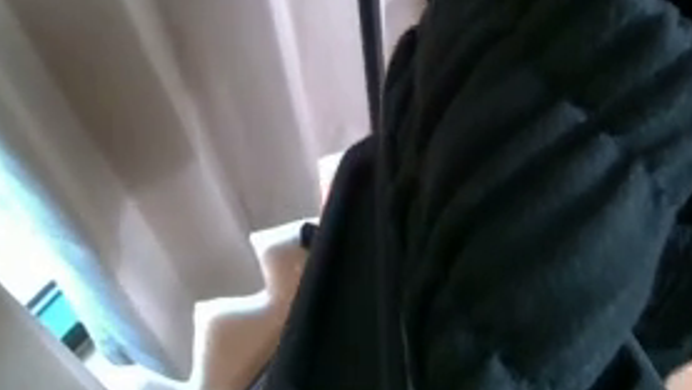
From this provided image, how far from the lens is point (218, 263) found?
1.323 meters

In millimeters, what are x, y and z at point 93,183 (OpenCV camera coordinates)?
(-306, -13, 1003)

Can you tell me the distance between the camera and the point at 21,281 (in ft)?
3.350

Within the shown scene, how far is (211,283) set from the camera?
4.464 feet

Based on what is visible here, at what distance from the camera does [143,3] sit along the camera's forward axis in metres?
0.937

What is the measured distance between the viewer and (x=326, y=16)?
3.974 feet

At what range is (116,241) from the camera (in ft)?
3.526

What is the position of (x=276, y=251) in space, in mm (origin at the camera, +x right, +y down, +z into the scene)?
(-124, 102, 1487)

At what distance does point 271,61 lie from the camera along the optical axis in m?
1.107

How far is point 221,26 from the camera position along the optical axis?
3.380 feet

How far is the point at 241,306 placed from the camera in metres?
1.436

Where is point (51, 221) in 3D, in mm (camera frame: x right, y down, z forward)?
(-333, 30, 934)
